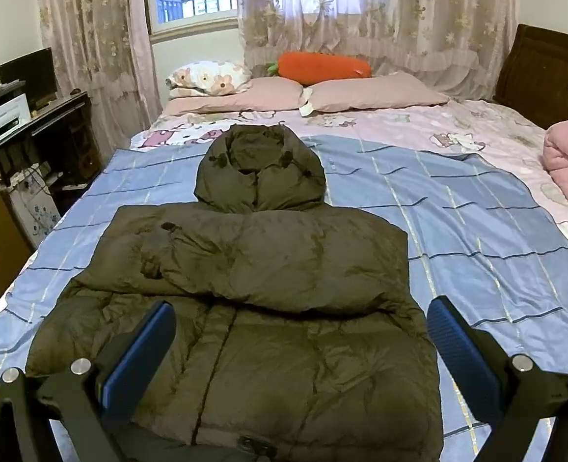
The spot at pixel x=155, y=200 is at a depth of 73.9cm.
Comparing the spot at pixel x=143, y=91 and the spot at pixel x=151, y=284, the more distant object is the spot at pixel x=143, y=91.
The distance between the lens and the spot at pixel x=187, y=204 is 66.0cm.
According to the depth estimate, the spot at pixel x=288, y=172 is 62.1cm from the camera.
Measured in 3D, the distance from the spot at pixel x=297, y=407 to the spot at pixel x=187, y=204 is 50.0cm.
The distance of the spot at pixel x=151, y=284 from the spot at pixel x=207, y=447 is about 26.8cm.
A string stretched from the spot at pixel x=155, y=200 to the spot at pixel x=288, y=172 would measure 36.7cm.
